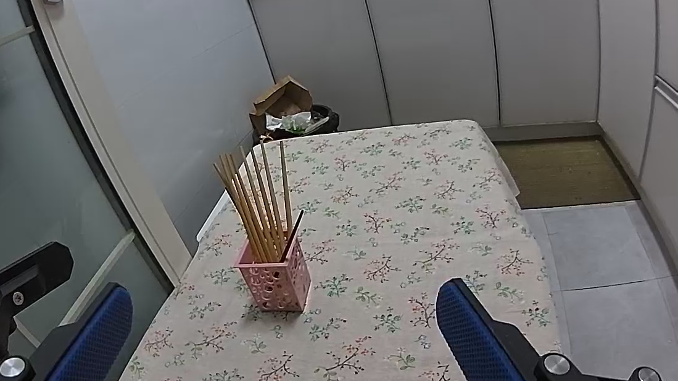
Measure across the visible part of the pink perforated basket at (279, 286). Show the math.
Actual span ≈ 9.0 cm
Opposite edges: (246, 283), (307, 270)
Apparent span = √((307 - 246)² + (283 - 270)²) = 62 px
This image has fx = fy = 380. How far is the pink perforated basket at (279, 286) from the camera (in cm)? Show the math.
Depth = focal length × actual span / apparent span = 380 × 9.0 / 62 = 55.2 cm
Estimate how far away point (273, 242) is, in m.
0.534
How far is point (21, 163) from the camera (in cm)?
42.1
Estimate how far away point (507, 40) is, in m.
1.015
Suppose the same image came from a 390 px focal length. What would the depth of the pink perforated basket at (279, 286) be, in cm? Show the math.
Depth = focal length × actual span / apparent span = 390 × 9.0 / 62 = 56.6 cm
